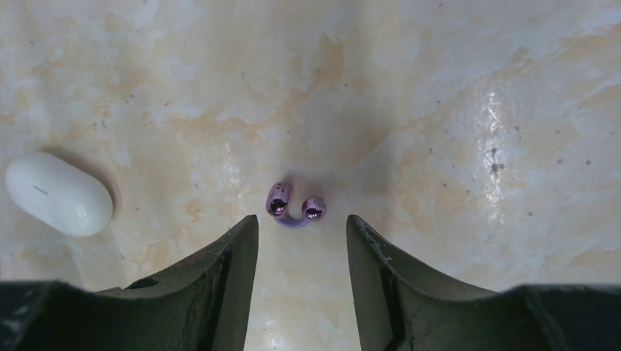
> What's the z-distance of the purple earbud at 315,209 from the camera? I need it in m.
0.155 m, roughly.
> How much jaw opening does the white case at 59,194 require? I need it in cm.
Around 3.7 cm, I'd say.
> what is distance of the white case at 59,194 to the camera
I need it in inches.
Close to 7.1 in.
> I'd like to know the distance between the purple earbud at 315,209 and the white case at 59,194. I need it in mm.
approx 149 mm
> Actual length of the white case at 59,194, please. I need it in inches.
2.5 in.
